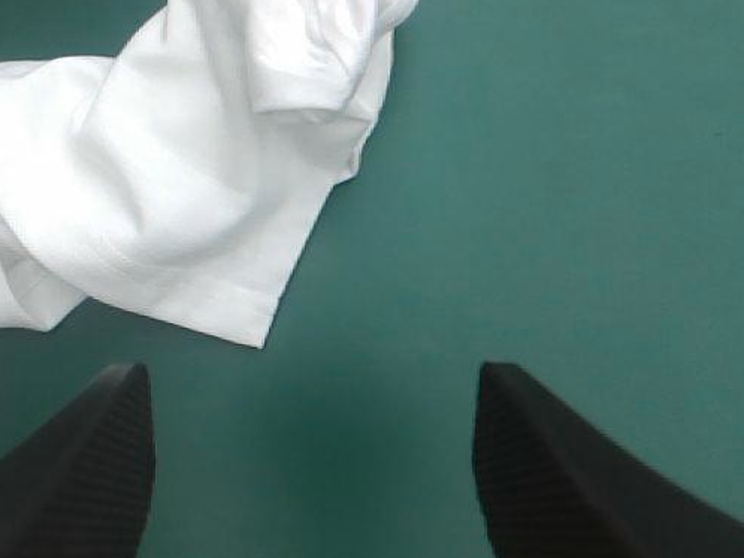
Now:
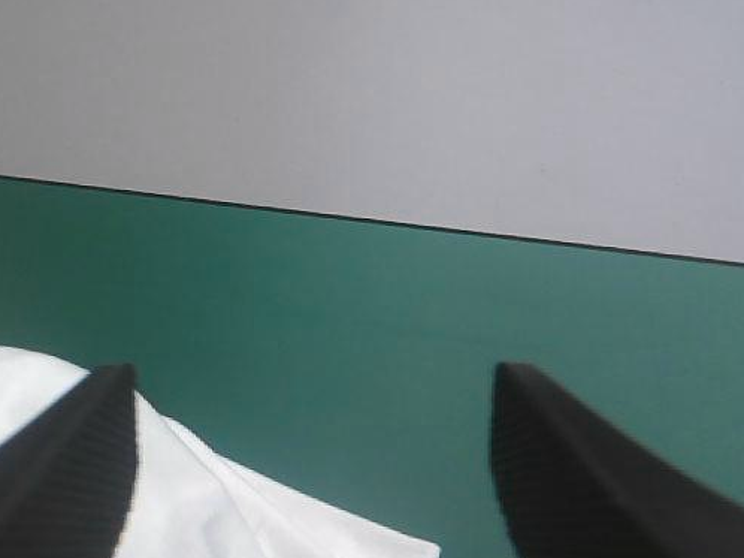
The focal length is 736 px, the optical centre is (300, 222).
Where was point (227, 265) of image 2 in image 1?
out of view
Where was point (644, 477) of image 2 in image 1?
on the gripper
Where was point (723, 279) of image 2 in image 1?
out of view
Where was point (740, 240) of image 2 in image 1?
out of view
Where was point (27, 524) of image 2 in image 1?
on the gripper
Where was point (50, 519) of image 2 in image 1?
on the gripper
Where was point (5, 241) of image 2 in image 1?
out of view
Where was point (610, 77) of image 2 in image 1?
out of view
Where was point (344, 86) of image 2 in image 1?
out of view
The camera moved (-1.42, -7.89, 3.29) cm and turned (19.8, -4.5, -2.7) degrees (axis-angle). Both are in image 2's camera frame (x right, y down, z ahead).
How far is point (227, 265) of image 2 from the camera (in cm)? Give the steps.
Same point in image 1: out of view, so can't triangulate
Depth by eye ≈ 36.2 cm
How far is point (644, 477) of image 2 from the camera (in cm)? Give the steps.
Same point in image 1: it moves with the camera, so can't triangulate
Depth by eye ≈ 8.4 cm
